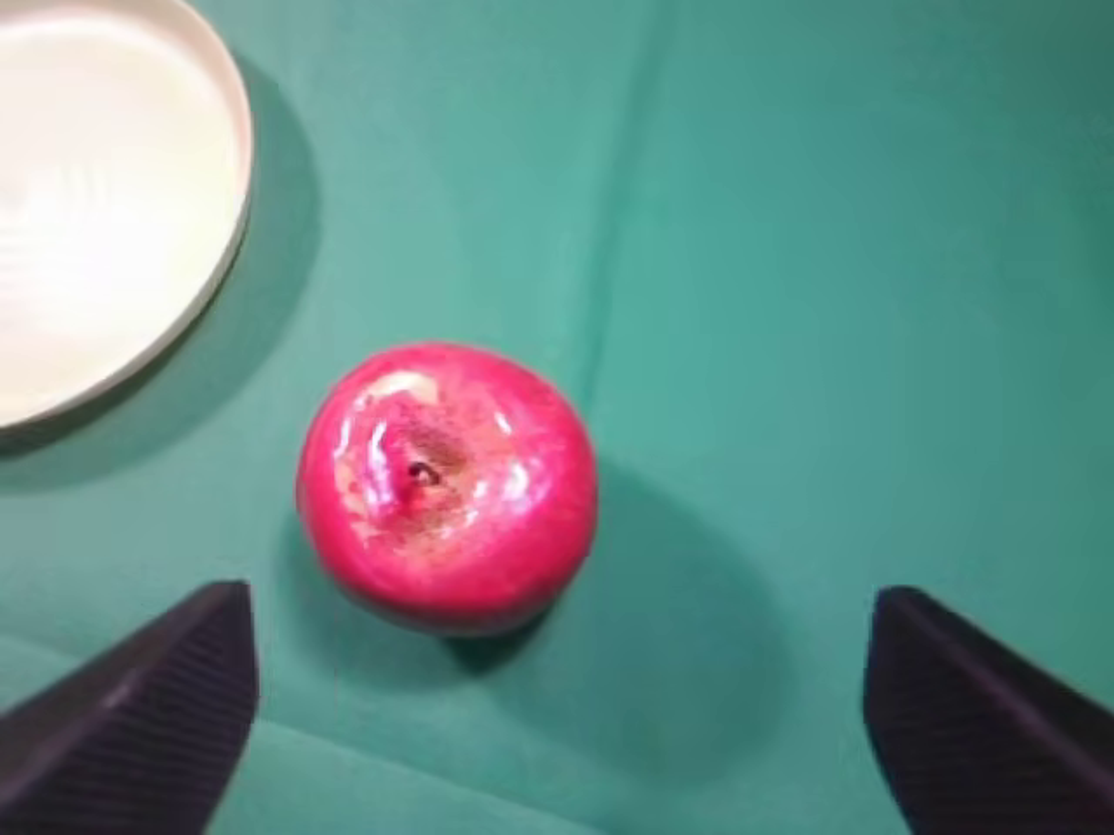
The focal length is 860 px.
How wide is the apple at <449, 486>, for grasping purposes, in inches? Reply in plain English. The span of the apple at <449, 486> from edge to edge is 3.0 in.
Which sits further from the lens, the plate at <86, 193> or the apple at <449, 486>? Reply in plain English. Between the apple at <449, 486> and the plate at <86, 193>, the greater distance from the camera belongs to the plate.
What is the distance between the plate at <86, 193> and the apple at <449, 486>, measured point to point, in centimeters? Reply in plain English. As the crow flies, the plate at <86, 193> to the apple at <449, 486> is 20.2 cm.
